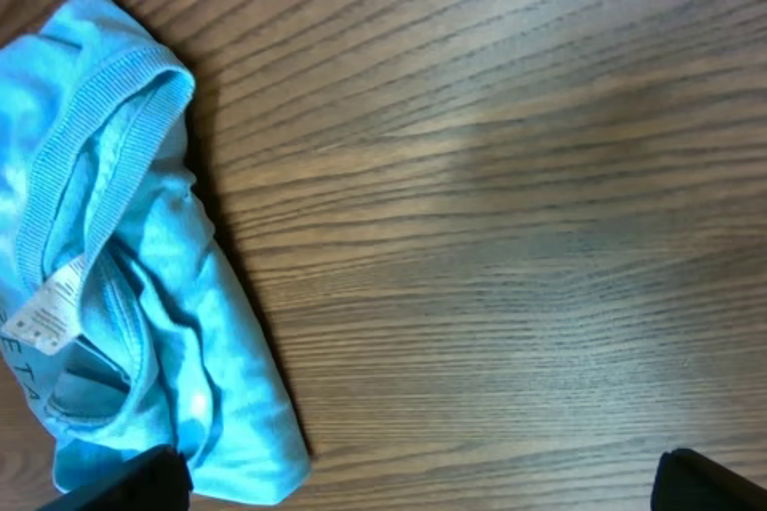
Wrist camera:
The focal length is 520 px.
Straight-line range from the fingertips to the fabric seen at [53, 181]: 195 millimeters.
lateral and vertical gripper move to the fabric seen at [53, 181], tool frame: 145 millimeters to the left and 24 millimeters up.
